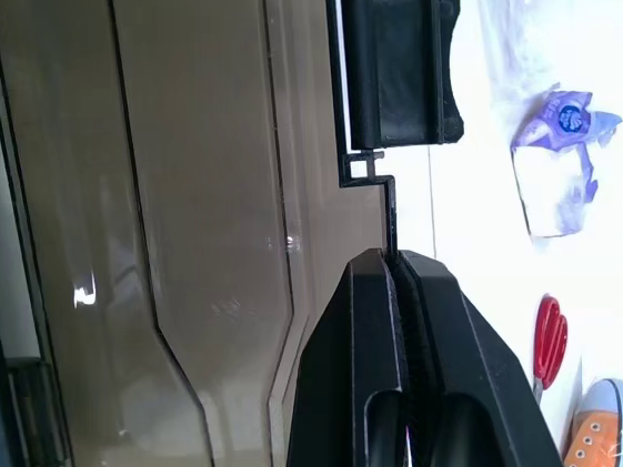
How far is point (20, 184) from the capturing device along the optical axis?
127 mm

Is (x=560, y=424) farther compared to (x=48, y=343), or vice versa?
(x=560, y=424)

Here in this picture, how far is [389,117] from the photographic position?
9.4 centimetres

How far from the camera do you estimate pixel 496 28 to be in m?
0.336

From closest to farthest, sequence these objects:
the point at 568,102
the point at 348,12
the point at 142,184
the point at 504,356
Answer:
the point at 504,356 < the point at 348,12 < the point at 142,184 < the point at 568,102

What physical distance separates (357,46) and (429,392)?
6.7cm

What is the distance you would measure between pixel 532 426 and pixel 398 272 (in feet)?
0.115

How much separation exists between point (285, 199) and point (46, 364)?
0.092 meters

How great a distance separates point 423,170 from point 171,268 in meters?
0.177

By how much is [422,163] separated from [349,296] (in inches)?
8.21

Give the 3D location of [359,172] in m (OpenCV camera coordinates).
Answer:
(0.011, -0.014, 0.104)

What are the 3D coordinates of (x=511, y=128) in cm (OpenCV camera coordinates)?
(16.6, -8.8, 35.8)

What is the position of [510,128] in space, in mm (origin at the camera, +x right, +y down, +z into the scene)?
(164, -87, 357)

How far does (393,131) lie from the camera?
0.094 meters

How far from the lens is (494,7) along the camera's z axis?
13.03 inches

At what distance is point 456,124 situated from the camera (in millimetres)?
97

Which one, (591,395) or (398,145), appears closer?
(398,145)

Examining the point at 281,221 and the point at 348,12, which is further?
the point at 281,221

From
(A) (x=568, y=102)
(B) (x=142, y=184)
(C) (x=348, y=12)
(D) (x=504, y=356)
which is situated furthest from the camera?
(A) (x=568, y=102)

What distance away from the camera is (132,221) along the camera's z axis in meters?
0.134

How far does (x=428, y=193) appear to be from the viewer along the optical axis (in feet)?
0.887

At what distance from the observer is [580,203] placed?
0.394 metres

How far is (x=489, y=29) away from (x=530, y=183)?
5.02 inches
